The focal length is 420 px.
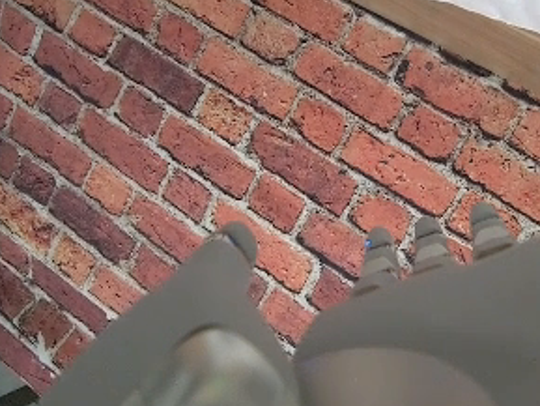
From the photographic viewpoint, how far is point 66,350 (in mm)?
871

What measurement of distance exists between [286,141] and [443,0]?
0.327 meters

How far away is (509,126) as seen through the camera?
0.540 meters

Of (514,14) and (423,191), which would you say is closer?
(514,14)

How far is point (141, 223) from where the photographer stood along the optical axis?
799 mm

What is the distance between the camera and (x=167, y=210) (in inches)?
30.57

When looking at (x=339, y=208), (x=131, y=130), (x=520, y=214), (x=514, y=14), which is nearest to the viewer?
(x=514, y=14)

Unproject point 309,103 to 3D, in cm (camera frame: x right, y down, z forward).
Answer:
(6.6, -14.7, 66.4)

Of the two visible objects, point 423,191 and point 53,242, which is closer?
point 423,191

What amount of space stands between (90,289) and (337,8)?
62.5 centimetres

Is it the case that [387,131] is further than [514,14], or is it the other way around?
[387,131]

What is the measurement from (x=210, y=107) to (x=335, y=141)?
22.7cm

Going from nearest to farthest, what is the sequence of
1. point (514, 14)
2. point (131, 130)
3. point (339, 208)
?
point (514, 14) < point (339, 208) < point (131, 130)

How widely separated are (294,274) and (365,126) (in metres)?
0.245

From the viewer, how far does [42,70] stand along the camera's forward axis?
0.877 m

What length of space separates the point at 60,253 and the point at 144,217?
0.184 m

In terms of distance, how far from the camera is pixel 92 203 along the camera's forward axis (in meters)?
0.839

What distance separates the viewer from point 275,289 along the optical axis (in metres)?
0.700

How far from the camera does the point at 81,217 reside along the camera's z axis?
0.850m

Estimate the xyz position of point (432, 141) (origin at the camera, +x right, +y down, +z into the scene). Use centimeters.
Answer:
(24.5, -8.5, 58.6)

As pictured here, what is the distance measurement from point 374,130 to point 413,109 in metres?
0.067

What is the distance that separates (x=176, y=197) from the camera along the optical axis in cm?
76.8

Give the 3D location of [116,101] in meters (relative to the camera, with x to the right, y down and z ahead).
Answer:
(-0.262, -0.170, 0.812)
